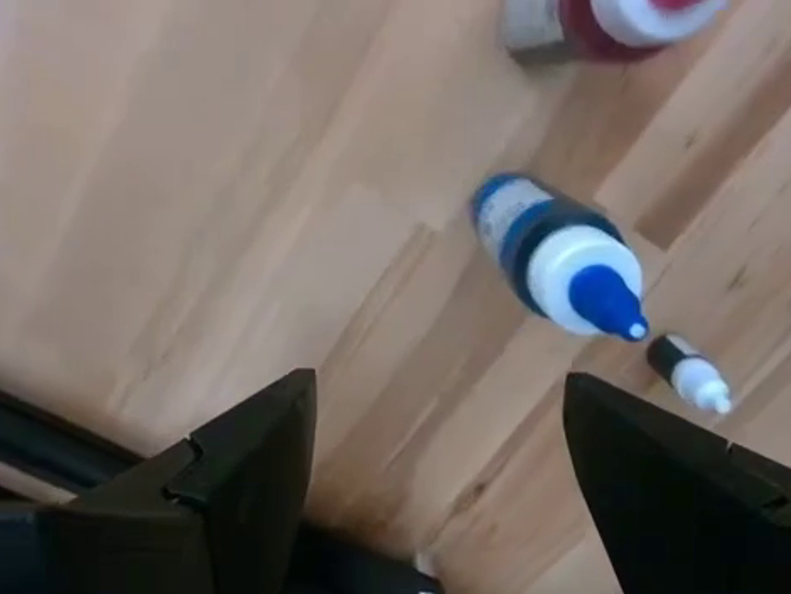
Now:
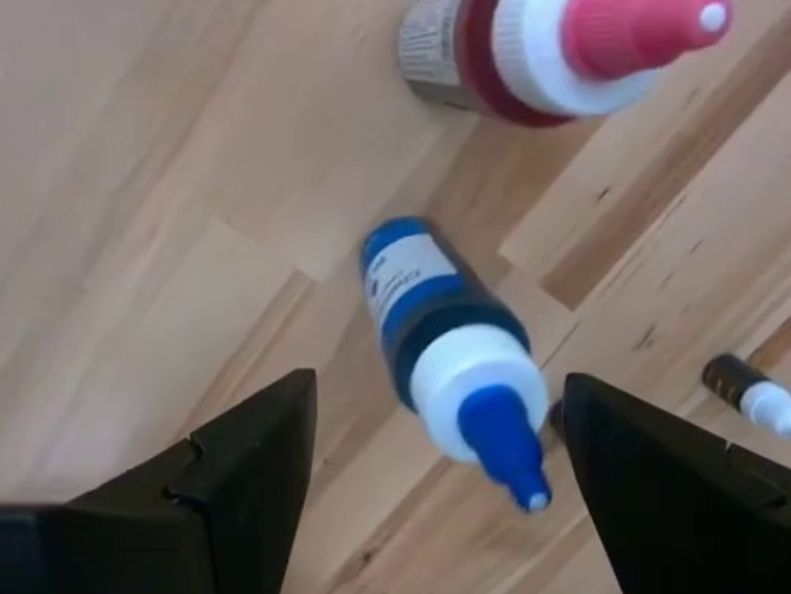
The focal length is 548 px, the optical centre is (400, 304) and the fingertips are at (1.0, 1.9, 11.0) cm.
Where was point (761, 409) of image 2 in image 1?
out of view
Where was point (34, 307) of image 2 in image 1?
[215, 260]
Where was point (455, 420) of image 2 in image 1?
[567, 295]
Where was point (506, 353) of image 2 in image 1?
[604, 241]
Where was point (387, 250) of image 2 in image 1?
[495, 196]
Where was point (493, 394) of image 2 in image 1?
[596, 271]
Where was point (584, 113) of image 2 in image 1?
[665, 38]
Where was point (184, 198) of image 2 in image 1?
[330, 166]
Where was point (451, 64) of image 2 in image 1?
[554, 17]
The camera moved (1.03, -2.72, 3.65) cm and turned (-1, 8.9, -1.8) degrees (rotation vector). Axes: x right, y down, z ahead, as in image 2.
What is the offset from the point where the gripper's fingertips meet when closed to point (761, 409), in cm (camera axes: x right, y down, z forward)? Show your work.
In image 1: out of view, so can't triangulate
Estimated depth ~ 21.5 cm
Right of the camera = (x - centre x) * depth / focal length = (761 - 400) * 21.5 / 548 = 14.2 cm
Down from the camera = (y - centre y) * depth / focal length = (409 - 304) * 21.5 / 548 = 4.1 cm
Offset = (right, down, depth) - fingertips = (14.2, 4.1, 21.5) - (1.0, 1.9, 11.0) = (13.2, 2.2, 10.5) cm
Would the fingertips close on that exact spot? no
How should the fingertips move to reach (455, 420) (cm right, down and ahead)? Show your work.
In image 1: (567, 295)
Lens distortion: small
Without the rotation = (567, 295) rotated by (1, -8.9, 1.8) degrees = (478, 290)
Shift in y = 290 - 420 = -130 px
Pixels from centre = 290 - 304 = -14 px
Depth = (focal length * move down - pixels from centre * move ahead) / shift = (548 * (-2.72) - (-14) * 3.65) / (-130) = (-1490.56 - (-51.1)) / (-130) = -1439.46 / (-130) = 11.1 cm
Right of the camera = (x - centre x) * depth / focal length = (455 - 400) * 11.1 / 548 = 1.1 cm
Down from the camera = (y - centre y) * depth / focal length = (420 - 304) * 11.1 / 548 = 2.3 cm
Offset = (right, down, depth) - fingertips = (1.1, 2.3, 11.1) - (1.0, 1.9, 11.0) = (0.1, 0.4, 0.1) cm
Would the fingertips close on that exact spot? yes
